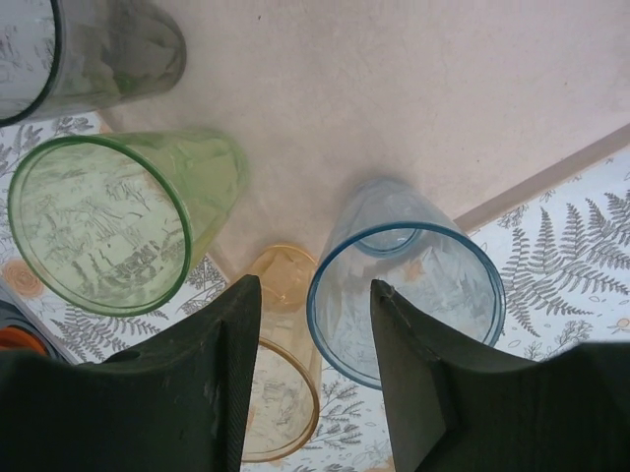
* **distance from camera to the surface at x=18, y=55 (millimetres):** 181
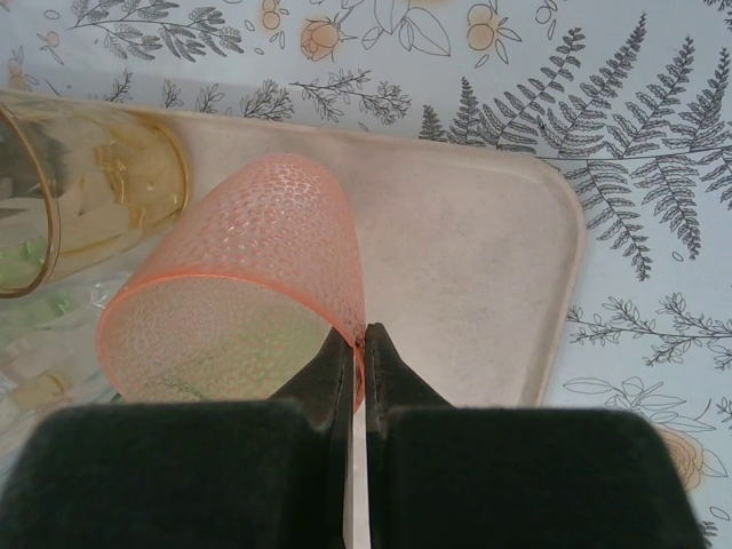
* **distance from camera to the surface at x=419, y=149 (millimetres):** 201
